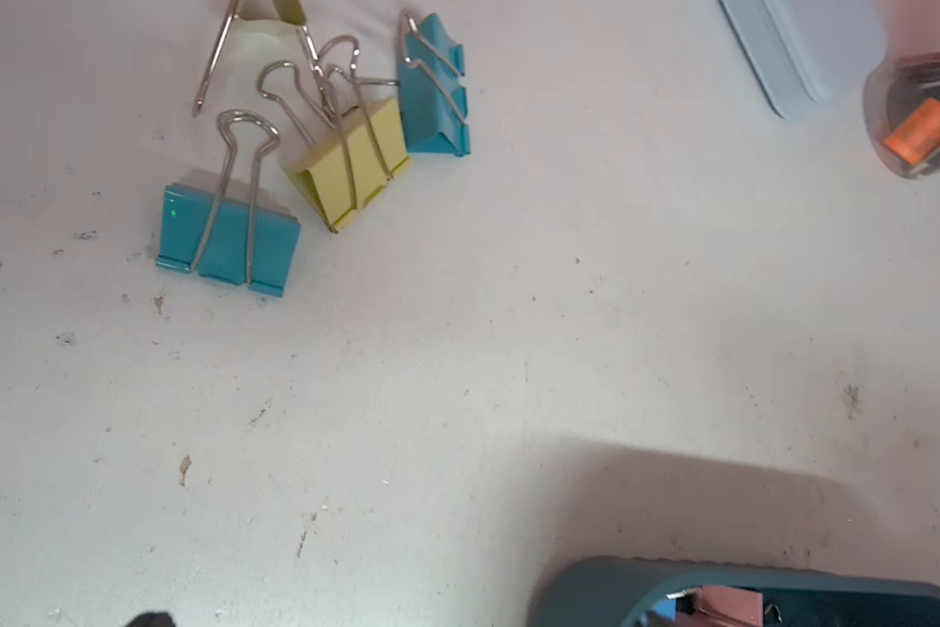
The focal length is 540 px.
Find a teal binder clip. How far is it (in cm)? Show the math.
Pixel: (221, 241)
Edge pixels: (215, 279), (257, 115)
Size in pixels = √((257 - 215)² + (279 - 115)²) = 169 px
True size ≈ 7.2 cm
Depth = focal length · true size / size in pixels = 540 · 7.2 / 169 = 23.0 cm
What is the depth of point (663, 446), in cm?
29.6
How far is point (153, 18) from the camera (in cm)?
22.4
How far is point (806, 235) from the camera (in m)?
0.347
